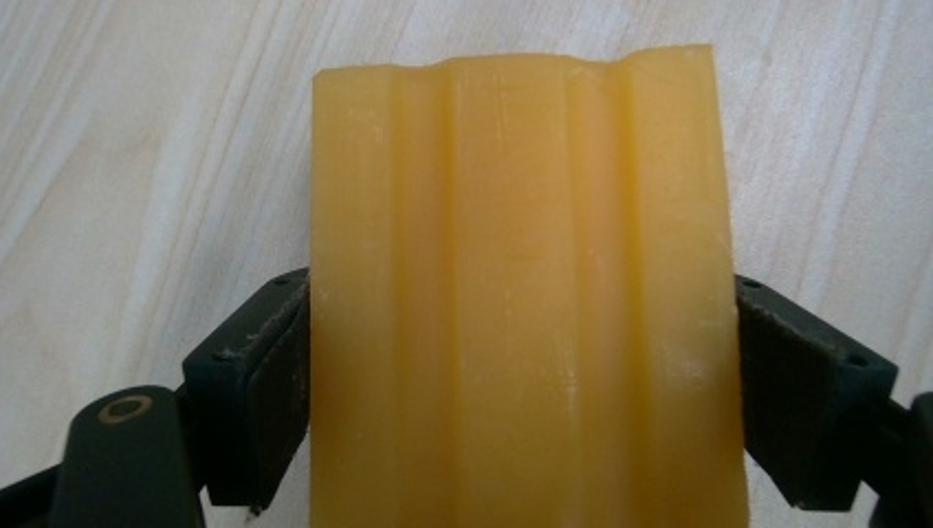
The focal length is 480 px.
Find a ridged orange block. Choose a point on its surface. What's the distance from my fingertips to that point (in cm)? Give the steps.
Where the fingertips would meet: at (507, 296), depth ≈ 11.4 cm
Ridged orange block: at (527, 403), depth ≈ 6.9 cm
Forward = object depth - fingertip depth = 6.9 - 11.4 = -4.5 cm
Right of the fingertips ≈ -0.1 cm
Down from the fingertips ≈ 1.3 cm
Distance = sqrt(forward^2 + right^2 + down^2) = sqrt((-4.5)^2 + (-0.1)^2 + 1.3^2) = 4.7 cm
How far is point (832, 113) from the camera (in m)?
0.11
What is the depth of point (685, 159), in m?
0.08
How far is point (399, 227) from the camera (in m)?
0.09
